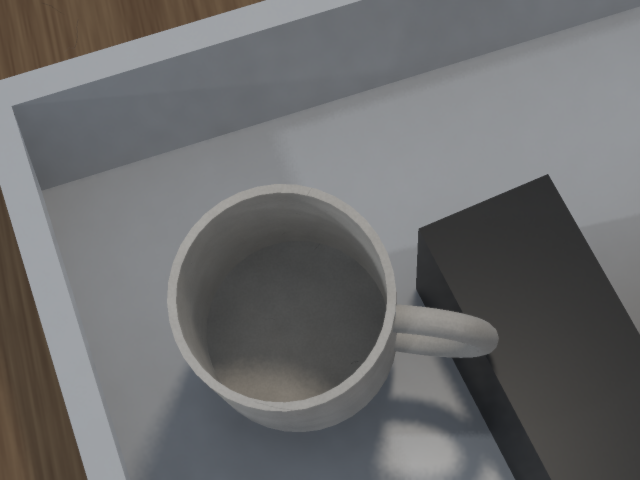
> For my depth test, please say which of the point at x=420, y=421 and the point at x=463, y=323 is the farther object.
My answer is the point at x=420, y=421.
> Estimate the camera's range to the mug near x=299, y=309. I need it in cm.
Somewhere near 73.2 centimetres.
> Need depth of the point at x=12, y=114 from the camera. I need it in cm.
I'd estimate 72.8 centimetres.
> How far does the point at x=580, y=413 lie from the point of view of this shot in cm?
Estimated at 68.6 centimetres.
